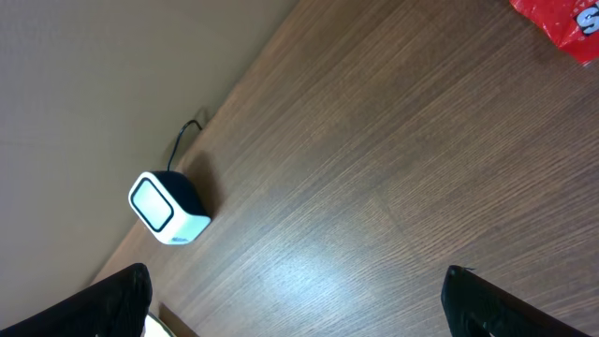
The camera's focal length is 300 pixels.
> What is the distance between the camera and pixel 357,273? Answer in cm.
37.4 cm
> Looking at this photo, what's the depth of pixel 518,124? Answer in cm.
28.7 cm
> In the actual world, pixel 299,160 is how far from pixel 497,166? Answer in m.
0.235 m
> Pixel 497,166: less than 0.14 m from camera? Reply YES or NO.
NO
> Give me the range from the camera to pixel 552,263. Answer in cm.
26.9 cm
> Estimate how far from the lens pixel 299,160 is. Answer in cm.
43.0 cm
